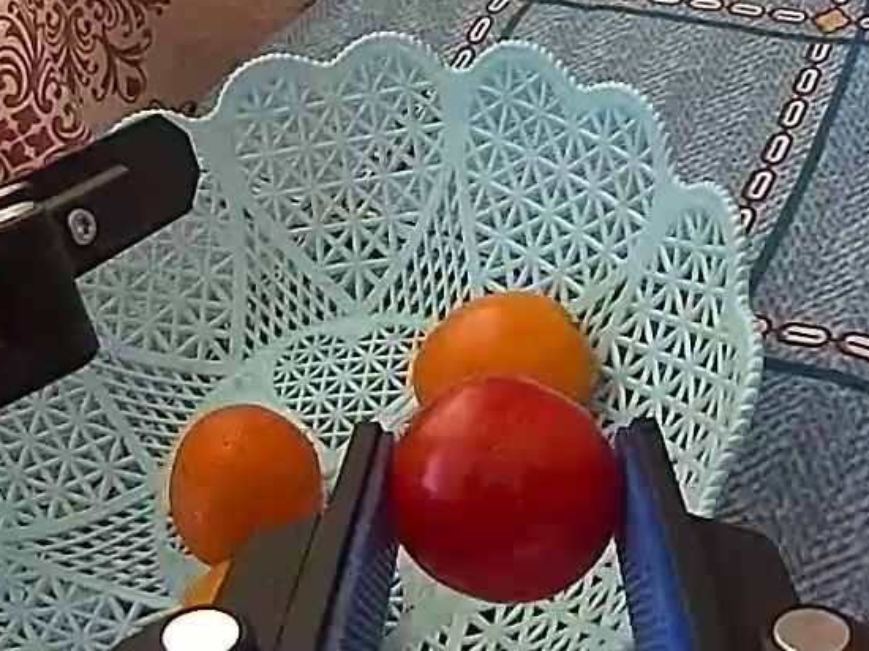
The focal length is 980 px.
Measure the width of the red tomato located at <500, 496> from the image.
2.8 cm
I want the one farther from the camera, the orange located at <500, 332> or the red tomato located at <500, 496>.
the orange
Any idea how far the red tomato located at <500, 496> is from the orange located at <500, 332>?
11.0 cm
